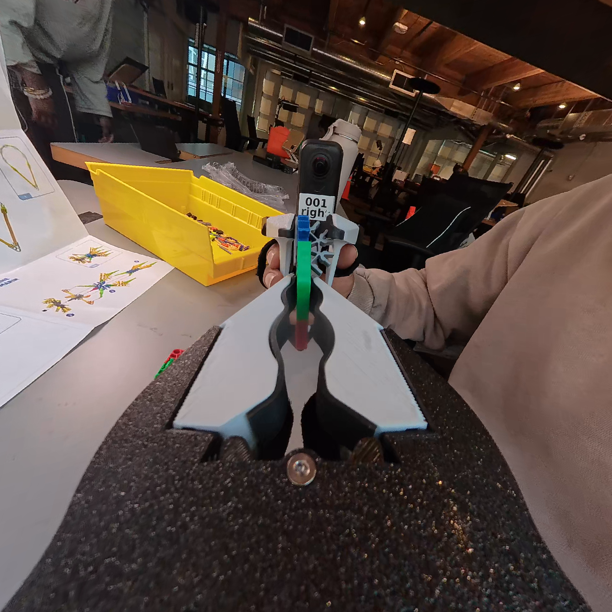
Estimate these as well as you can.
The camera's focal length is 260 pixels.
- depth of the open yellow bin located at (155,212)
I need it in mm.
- Approx. 387mm.
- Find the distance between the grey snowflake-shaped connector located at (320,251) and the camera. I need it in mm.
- Approx. 168mm.
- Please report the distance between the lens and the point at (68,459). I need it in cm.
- Approx. 18.6cm.
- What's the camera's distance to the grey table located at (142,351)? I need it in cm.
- Approx. 28.0cm.
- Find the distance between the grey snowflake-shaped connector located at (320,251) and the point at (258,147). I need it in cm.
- Approx. 458.2cm.
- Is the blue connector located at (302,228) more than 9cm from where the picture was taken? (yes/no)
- Yes.
